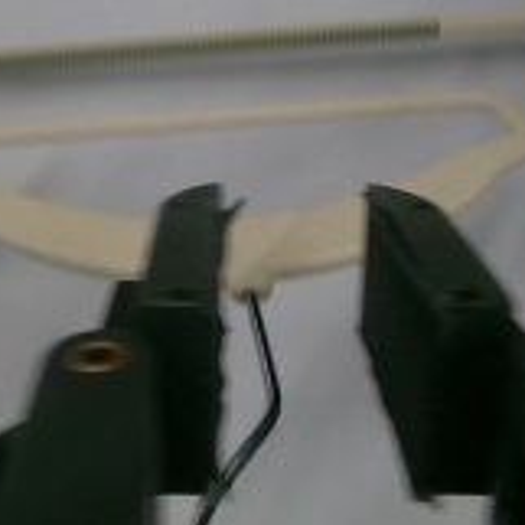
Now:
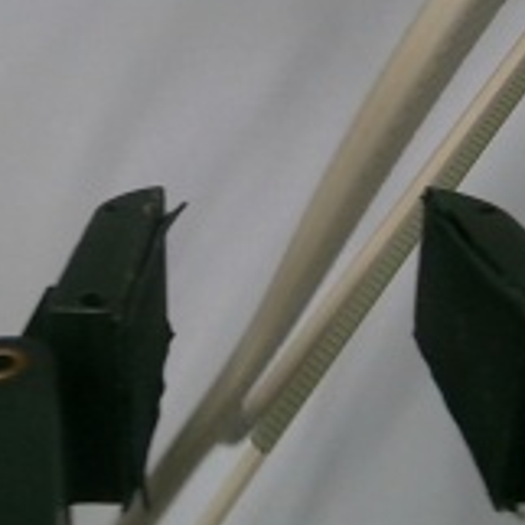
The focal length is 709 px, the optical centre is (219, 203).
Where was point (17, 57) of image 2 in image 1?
[88, 107]
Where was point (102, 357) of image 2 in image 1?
on the gripper
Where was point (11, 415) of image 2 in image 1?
on the gripper
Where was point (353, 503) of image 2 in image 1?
out of view
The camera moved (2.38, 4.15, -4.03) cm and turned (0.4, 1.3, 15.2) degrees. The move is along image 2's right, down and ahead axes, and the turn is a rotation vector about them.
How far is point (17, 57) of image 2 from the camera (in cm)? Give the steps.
In image 1: (88, 107)
Lens distortion: small
Without the rotation = (88, 107) rotated by (-0.4, -1.3, -15.2) degrees = (52, 151)
Parallax in y = 151 - 57 = 94 px
Pixels from centre = 151 - 203 = -52 px
Depth = (focal length × move down - pixels from centre × move ahead) / parallax = (709 × 4.15 - (-52) × (-4.03)) / 94 = (2942.35 - 209.56) / 94 = 2732.79 / 94 = 29.1 cm
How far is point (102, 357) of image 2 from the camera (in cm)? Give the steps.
In image 1: it moves with the camera, so can't triangulate
Depth ≈ 7.6 cm
